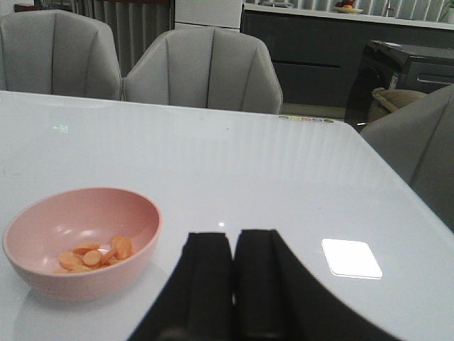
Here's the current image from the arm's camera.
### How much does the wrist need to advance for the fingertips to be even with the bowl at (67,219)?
22 centimeters

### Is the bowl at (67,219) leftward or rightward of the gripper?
Left

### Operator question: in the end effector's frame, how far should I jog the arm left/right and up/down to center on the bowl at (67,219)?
Left: 17 centimeters, down: 11 centimeters

